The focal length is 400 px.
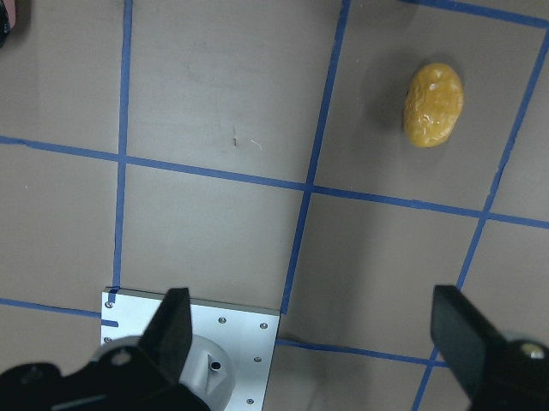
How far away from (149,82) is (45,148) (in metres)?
0.158

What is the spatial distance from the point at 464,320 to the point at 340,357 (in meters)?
0.521

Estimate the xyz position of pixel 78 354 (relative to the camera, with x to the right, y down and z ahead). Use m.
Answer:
(-0.300, 0.223, 0.592)

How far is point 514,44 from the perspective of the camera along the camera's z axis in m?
0.461

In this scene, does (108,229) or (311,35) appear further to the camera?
(108,229)

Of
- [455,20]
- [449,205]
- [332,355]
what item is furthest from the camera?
[332,355]

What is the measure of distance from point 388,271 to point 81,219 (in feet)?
1.367

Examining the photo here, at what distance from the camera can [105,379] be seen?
0.092 meters

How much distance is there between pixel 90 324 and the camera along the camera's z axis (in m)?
0.576

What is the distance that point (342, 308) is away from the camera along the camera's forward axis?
0.572m

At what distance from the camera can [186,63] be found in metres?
0.464

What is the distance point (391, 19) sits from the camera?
45.2cm

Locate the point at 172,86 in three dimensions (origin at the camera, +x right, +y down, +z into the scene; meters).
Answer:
(-0.128, -0.138, 0.472)

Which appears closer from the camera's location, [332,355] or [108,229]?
[108,229]

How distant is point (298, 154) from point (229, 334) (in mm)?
270

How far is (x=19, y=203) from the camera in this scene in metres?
0.516

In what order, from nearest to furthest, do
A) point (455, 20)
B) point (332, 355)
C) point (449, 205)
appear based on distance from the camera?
point (455, 20)
point (449, 205)
point (332, 355)

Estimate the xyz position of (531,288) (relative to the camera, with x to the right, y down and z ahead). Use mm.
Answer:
(353, 120, 566)

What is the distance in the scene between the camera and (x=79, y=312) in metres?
0.570

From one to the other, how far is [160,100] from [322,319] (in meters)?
0.368

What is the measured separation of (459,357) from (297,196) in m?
0.402

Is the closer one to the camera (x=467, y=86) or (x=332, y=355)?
(x=467, y=86)

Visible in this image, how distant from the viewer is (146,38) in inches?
17.94
